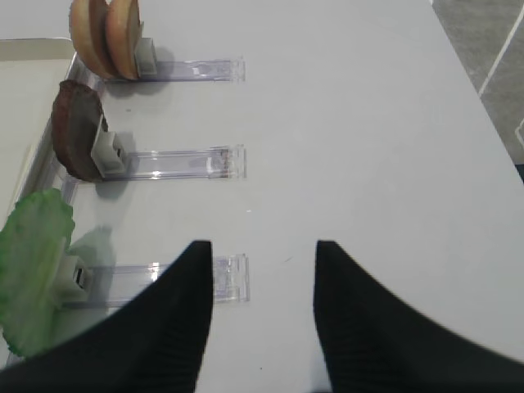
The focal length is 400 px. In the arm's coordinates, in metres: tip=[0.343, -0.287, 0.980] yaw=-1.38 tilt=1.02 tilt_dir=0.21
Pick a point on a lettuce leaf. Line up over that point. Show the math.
Lettuce leaf: pixel (33, 262)
Where the gripper would land: (268, 392)
Offset right in the image ~ -0.154 m
Offset up in the image ~ 0.065 m
Image right, in the arm's axes = (cos(yaw), sin(yaw)) = (cos(-1.38), sin(-1.38)) = (0.190, -0.982)
Image up, in the arm's axes = (-sin(yaw), cos(yaw)) = (0.982, 0.190)
Move = offset right * image right + offset up * image up = -0.154 * (0.190, -0.982) + 0.065 * (0.982, 0.190) = (0.035, 0.164) m
New position = tip + move = (0.343, -0.287) + (0.035, 0.164) = (0.378, -0.123) m
Distance to move = sqrt(0.035**2 + 0.164**2) = 0.168 m
Lined up already (within 0.02 m)? 0.168 >= 0.02, so no
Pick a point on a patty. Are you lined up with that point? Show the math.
Patty: pixel (74, 135)
Where the gripper would land: (268, 392)
Offset right in the image ~ -0.158 m
Offset up in the image ~ 0.179 m
Image right, in the arm's axes = (cos(yaw), sin(yaw)) = (cos(-1.38), sin(-1.38)) = (0.190, -0.982)
Image up, in the arm's axes = (-sin(yaw), cos(yaw)) = (0.982, 0.190)
Move = offset right * image right + offset up * image up = -0.158 * (0.190, -0.982) + 0.179 * (0.982, 0.190) = (0.146, 0.189) m
New position = tip + move = (0.343, -0.287) + (0.146, 0.189) = (0.489, -0.098) m
Distance to move = sqrt(0.146**2 + 0.189**2) = 0.239 m
Lined up (within 0.02 m)? 0.239 >= 0.02, so no
